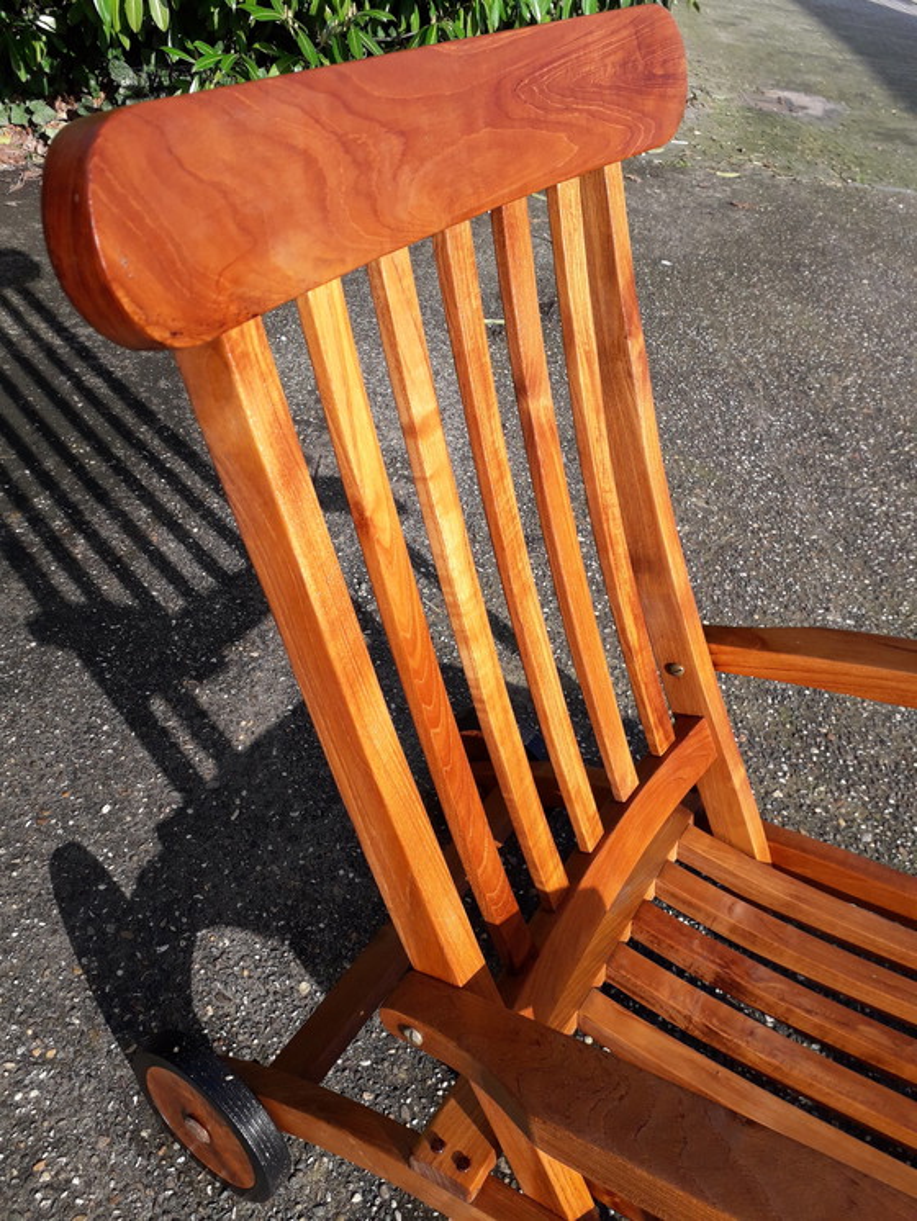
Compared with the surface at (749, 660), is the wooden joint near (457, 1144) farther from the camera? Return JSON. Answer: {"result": false}
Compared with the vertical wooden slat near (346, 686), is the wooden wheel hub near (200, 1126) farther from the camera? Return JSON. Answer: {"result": true}
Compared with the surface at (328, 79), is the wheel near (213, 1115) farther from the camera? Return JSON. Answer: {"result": true}
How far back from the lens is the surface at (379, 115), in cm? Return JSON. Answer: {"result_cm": 93.8}
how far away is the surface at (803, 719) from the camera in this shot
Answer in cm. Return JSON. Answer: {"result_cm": 186.7}
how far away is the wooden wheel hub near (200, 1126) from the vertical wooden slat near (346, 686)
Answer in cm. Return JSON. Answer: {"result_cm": 47.4}
